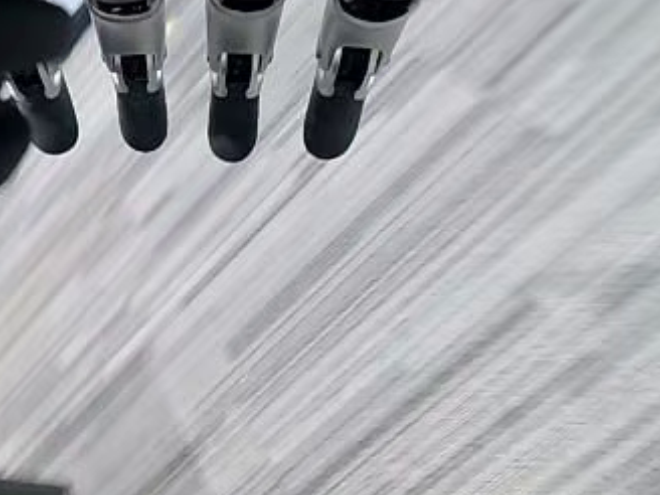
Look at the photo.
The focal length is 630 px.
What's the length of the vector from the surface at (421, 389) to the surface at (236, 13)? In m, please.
That's roughly 0.609 m.

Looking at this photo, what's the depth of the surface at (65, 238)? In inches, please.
Its depth is about 42.5 in.

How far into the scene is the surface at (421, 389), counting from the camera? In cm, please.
About 71.2 cm.

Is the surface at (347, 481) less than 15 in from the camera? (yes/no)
No.

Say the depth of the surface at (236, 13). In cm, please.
It's roughly 15.2 cm from the lens.

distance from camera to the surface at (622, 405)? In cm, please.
I'd estimate 63.5 cm.

